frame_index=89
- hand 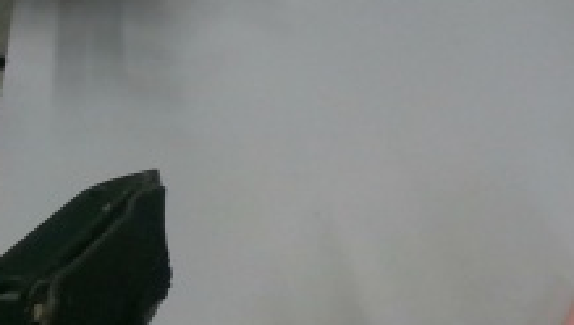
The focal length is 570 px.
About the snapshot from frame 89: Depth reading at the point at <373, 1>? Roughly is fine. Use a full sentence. The camera sees the point at <373, 1> at a depth of 37 centimetres.
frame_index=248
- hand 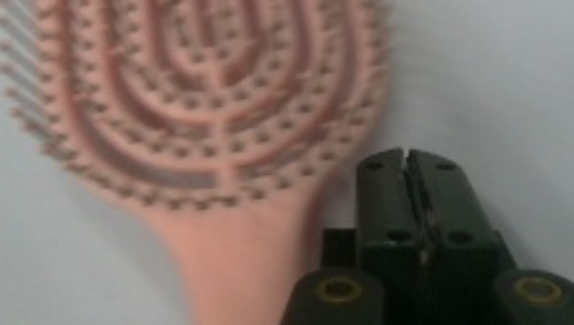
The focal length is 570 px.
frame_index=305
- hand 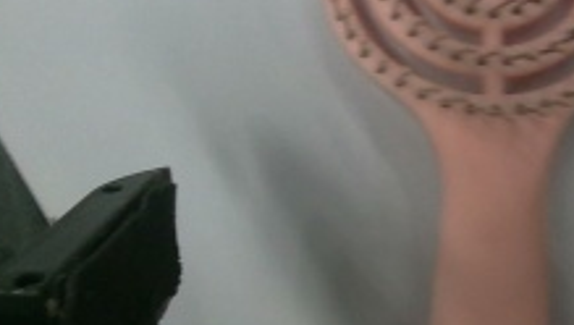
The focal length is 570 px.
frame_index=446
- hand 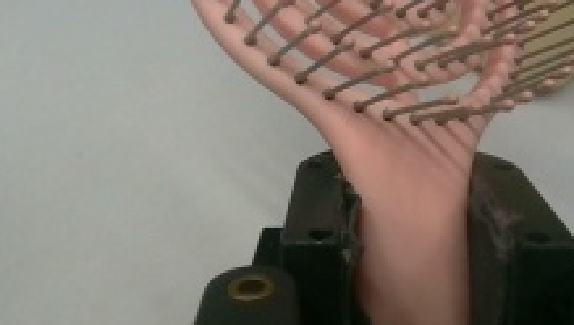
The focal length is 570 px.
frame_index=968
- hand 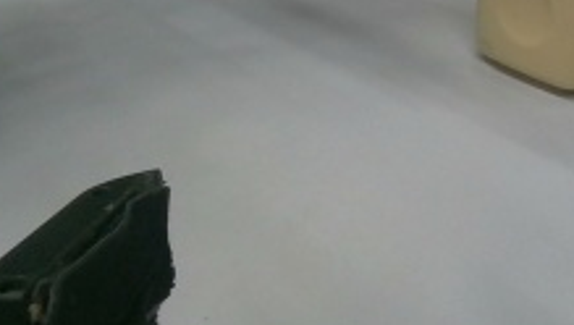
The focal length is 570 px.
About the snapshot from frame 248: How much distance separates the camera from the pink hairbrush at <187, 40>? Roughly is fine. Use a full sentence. The camera is separated from the pink hairbrush at <187, 40> by 12 centimetres.
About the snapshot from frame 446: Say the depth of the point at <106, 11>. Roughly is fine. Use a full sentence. The range from the camera to the point at <106, 11> is 32 centimetres.
